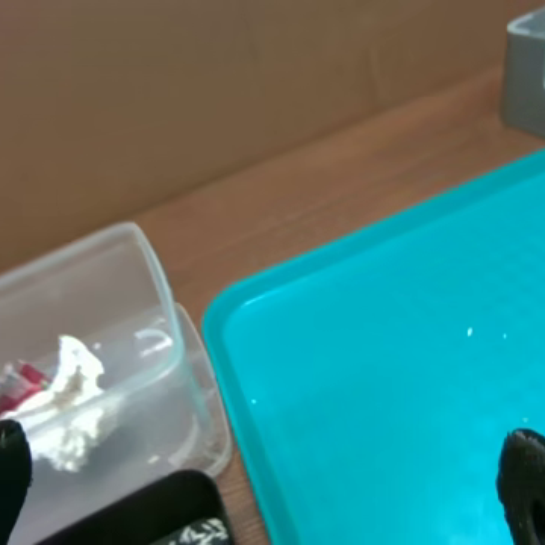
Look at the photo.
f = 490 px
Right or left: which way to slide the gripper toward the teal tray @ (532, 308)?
The teal tray @ (532, 308)? right.
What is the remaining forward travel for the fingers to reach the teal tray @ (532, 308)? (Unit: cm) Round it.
That'd be 24 cm.
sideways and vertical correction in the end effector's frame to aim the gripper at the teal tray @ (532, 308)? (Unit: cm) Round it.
Shift 19 cm right and 11 cm down.
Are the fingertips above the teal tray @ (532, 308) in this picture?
No.
